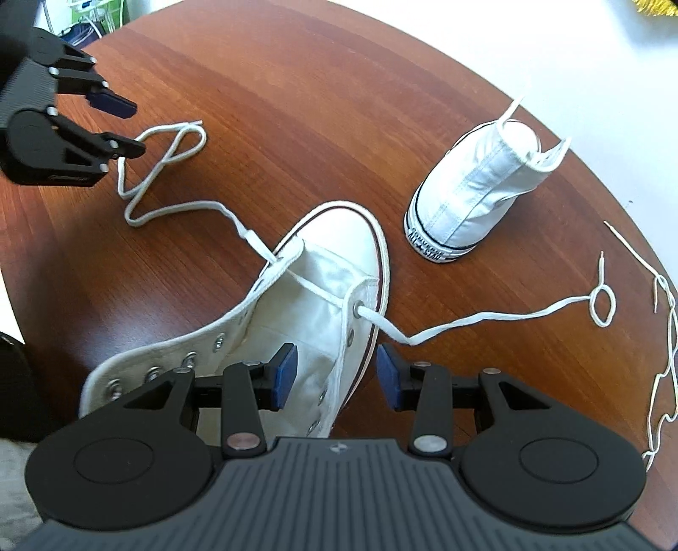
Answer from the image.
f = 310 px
- ok so the surface at (359, 338) and the surface at (590, 211), which one is further away from the camera in this shot
- the surface at (590, 211)
- Can you tell how far the surface at (170, 384) is from the camera (centimetres)?
- 8.0 centimetres
- Please compare the wooden table seen at (297, 106) and the surface at (400, 66) and say which is nearer to the camera.
- the wooden table seen at (297, 106)
- Tell me which of the surface at (346, 79) and the surface at (511, 296) is more distant from the lens.
- the surface at (346, 79)
- Report the depth value at the surface at (149, 363). (in centimetres)
- 10.0 centimetres
- Please give distance of the surface at (590, 211) from the wooden table seen at (297, 106). (in centimetres)
- 40.3 centimetres
